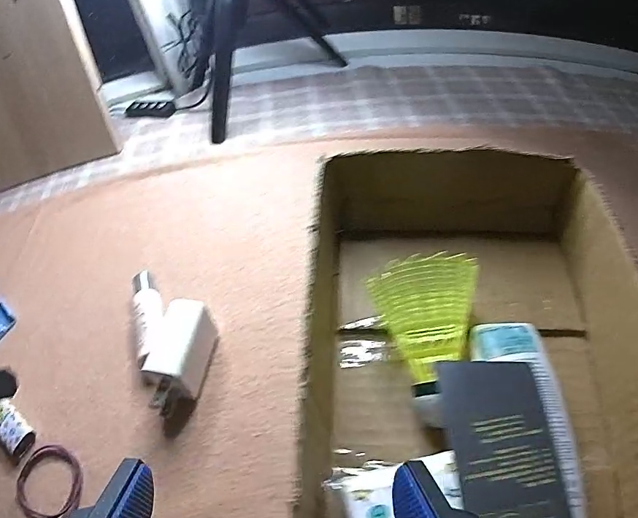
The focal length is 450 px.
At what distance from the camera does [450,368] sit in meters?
0.196

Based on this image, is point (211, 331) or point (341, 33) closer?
point (211, 331)

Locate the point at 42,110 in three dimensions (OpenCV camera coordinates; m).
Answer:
(-0.276, -0.171, 0.394)

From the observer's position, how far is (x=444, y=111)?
413mm

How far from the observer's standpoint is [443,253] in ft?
0.935

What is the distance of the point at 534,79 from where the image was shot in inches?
17.95

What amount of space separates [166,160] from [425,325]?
302 mm

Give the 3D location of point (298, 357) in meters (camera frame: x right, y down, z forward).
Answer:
(-0.012, 0.056, 0.254)

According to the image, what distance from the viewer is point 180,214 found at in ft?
1.145

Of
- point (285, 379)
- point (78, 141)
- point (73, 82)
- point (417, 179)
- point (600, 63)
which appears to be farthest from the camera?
point (600, 63)

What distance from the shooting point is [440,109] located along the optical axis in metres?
0.415

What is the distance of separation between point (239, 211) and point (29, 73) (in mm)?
279

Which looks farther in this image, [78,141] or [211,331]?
[78,141]

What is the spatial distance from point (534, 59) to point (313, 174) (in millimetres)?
367

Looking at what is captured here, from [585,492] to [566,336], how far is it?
0.091 metres

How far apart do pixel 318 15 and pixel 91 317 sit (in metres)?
0.416

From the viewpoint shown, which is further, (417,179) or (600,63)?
(600,63)

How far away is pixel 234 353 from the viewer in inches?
10.24

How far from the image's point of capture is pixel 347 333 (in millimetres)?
253

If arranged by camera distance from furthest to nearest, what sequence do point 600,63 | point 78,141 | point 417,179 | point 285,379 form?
point 600,63, point 78,141, point 417,179, point 285,379

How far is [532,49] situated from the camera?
49.6 centimetres

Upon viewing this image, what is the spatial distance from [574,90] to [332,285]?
15.99 inches

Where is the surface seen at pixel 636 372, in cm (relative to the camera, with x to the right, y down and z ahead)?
(16.1, 4.6, 18.1)
